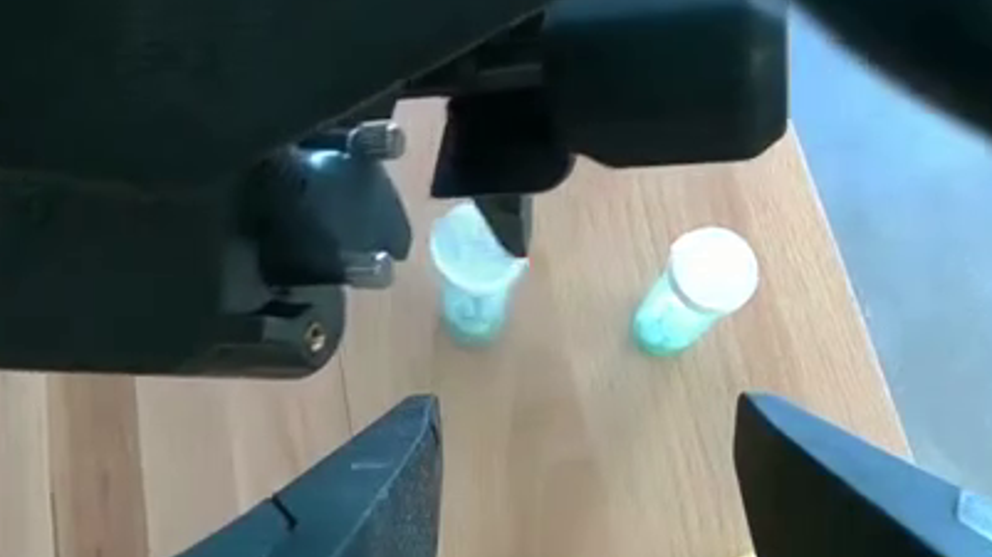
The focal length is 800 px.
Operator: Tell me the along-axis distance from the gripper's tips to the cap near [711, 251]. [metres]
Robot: 0.135 m
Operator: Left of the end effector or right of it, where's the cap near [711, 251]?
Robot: right
